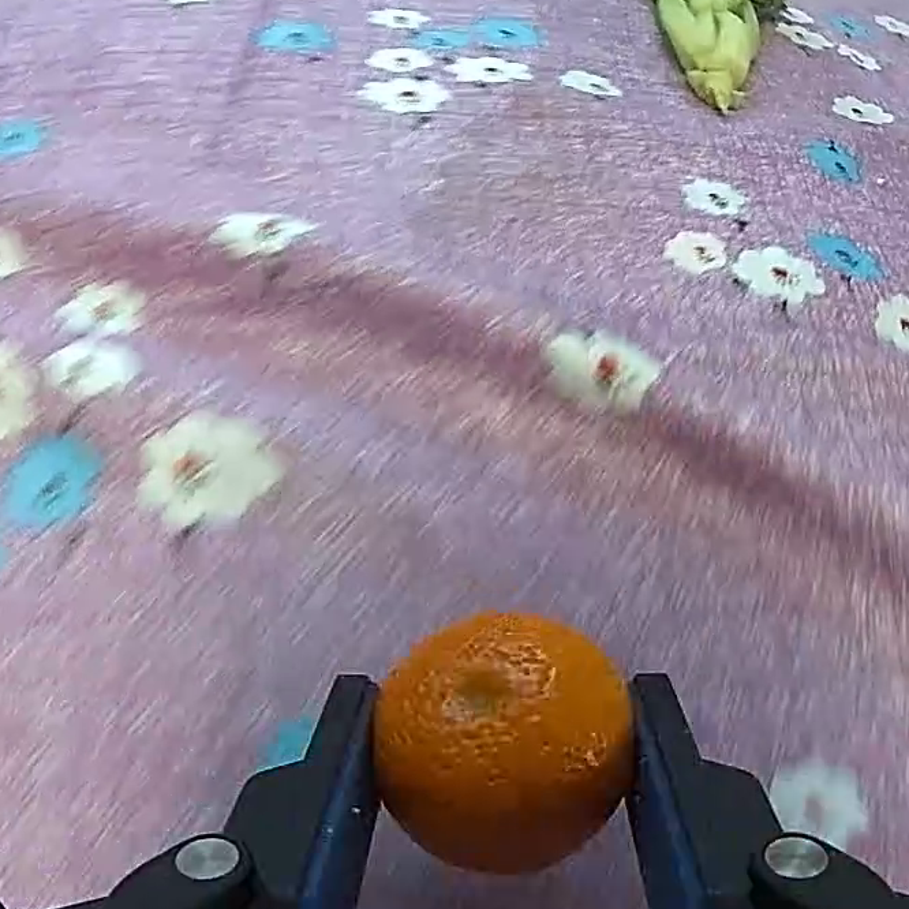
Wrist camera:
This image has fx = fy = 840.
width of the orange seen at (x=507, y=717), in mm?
Approx. 34mm.
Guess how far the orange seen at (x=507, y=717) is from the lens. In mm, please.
Approx. 102mm.
